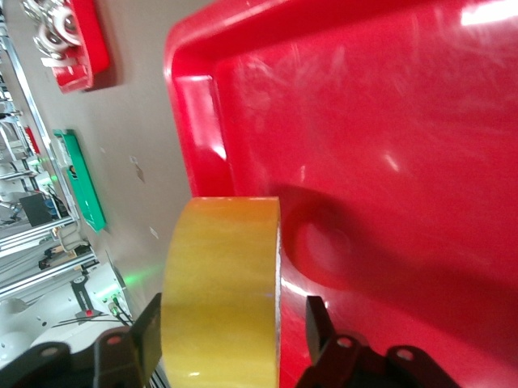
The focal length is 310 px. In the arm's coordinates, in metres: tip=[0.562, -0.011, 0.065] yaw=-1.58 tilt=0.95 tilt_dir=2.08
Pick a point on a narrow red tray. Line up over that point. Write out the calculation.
Narrow red tray: pixel (367, 112)
Where the gripper would land: (325, 252)
Error right in the image ≈ 0.015 m
Error up in the image ≈ 0.093 m
Image right, in the arm's axes = (cos(yaw), sin(yaw)) = (cos(-1.58), sin(-1.58)) = (-0.009, -1.000)
Image up, in the arm's axes = (-sin(yaw), cos(yaw)) = (1.000, -0.009)
Move = error right * image right + error up * image up = 0.015 * (-0.009, -1.000) + 0.093 * (1.000, -0.009) = (0.093, -0.016) m
Target = tip + move = (0.562, -0.011) + (0.093, -0.016) = (0.655, -0.027) m
Length of the move = sqrt(0.093^2 + (-0.016)^2) = 0.094 m
Lined up before moving (within 0.02 m)? 0.094 >= 0.02, so no
